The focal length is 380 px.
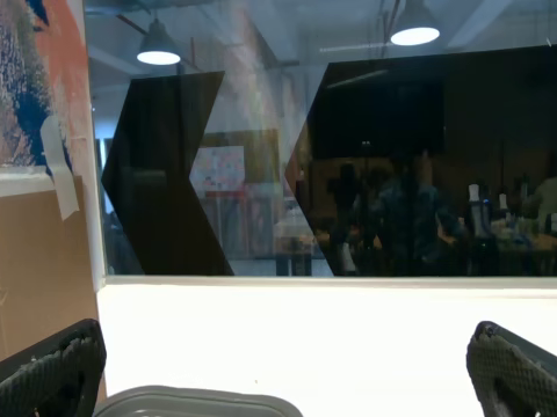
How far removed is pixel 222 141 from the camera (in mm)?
750

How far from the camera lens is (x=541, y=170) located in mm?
653

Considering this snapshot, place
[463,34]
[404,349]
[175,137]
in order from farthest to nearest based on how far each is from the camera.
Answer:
[175,137], [404,349], [463,34]

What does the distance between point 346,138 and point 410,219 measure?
0.634 feet

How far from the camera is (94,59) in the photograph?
0.778 m

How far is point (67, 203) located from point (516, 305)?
33.43 inches

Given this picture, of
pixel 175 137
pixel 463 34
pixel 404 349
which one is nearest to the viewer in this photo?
pixel 463 34

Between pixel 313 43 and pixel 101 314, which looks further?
pixel 101 314

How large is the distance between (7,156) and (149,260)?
0.329 metres

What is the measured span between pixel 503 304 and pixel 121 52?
0.874 metres

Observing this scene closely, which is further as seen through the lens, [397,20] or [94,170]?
[94,170]

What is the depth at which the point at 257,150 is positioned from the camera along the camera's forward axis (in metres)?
0.739

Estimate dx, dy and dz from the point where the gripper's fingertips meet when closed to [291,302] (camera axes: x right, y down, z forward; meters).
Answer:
(0.026, 0.150, 0.638)

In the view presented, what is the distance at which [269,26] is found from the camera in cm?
70.1

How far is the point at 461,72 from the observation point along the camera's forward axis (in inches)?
25.80

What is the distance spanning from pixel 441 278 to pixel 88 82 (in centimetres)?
81.3

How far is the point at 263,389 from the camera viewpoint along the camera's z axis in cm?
76.4

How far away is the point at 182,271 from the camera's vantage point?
0.810 m

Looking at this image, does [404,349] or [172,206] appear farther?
[172,206]

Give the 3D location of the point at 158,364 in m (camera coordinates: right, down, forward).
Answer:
(-0.256, 0.333, 0.805)

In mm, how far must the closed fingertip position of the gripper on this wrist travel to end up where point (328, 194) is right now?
639

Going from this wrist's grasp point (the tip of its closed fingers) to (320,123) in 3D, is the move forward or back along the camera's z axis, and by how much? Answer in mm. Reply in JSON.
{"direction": "forward", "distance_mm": 614}

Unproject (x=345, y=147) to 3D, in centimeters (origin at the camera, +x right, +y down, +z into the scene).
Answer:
(12.5, -11.4, 70.7)

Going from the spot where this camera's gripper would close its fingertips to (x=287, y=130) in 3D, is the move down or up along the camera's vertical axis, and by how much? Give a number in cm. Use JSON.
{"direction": "up", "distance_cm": 18.4}

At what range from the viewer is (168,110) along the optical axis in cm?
76.2

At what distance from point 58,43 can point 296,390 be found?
820mm

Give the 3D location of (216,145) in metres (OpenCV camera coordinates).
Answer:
(-0.123, -0.126, 0.753)
